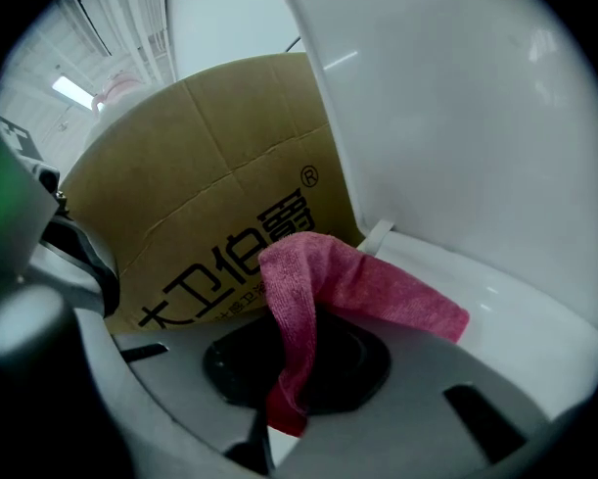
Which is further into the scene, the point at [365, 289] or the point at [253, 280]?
point at [253, 280]

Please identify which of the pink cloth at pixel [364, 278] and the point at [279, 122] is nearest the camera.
pink cloth at pixel [364, 278]

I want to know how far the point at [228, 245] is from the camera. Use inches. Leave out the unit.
8

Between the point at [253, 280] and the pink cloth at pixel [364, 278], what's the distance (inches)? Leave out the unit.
7

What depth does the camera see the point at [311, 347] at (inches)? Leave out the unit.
3

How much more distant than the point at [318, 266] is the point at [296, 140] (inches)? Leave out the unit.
4

